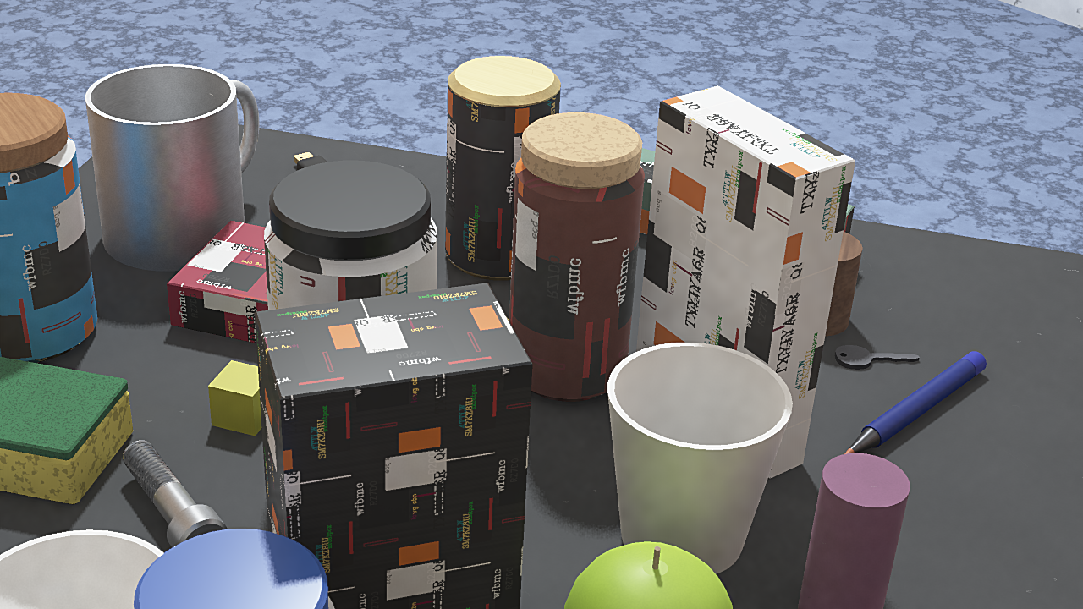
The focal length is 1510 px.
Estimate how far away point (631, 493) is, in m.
0.687
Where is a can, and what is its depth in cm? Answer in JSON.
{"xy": [489, 156], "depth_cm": 87.3}
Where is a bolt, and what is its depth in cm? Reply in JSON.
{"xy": [169, 495], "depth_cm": 70.6}
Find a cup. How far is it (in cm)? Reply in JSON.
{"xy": [688, 477], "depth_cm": 65.9}
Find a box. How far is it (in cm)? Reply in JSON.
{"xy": [744, 242], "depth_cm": 71.0}
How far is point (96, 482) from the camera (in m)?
0.742
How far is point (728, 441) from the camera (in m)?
0.727
